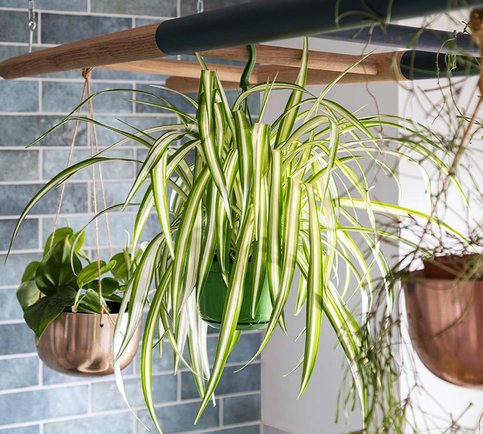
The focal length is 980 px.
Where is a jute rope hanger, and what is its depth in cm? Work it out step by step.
Location: (101, 182)
Edge pixels: (82, 70), (101, 326)
Apparent span = sqrt((101 - 82)**2 + (326 - 70)**2) = 257 px
Physical span ~ 55.8 cm
Depth = focal length * physical span / apparent span = 980 * 55.8 / 257 = 212.8 cm
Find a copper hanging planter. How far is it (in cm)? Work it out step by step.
Location: (83, 345)
Edge pixels: (37, 344), (137, 347)
Apparent span = sqrt((137 - 37)**2 + (347 - 344)**2) = 100 px
Physical span ~ 21.0 cm
Depth = focal length * physical span / apparent span = 980 * 21.0 / 100 = 205.8 cm
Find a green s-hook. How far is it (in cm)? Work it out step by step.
Location: (248, 68)
Edge pixels: (243, 91), (253, 45)
Apparent span = sqrt((253 - 243)**2 + (91 - 45)**2) = 47 px
Physical span ~ 7.9 cm
Depth = focal length * physical span / apparent span = 980 * 7.9 / 47 = 164.7 cm
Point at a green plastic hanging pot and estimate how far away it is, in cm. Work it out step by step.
Location: (219, 296)
Edge pixels: (203, 291), (269, 314)
Apparent span = sqrt((269 - 203)**2 + (314 - 291)**2) = 70 px
Physical span ~ 11.8 cm
Depth = focal length * physical span / apparent span = 980 * 11.8 / 70 = 165.2 cm
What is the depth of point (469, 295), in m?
1.111
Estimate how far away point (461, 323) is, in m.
1.119
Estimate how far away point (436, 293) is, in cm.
112.3
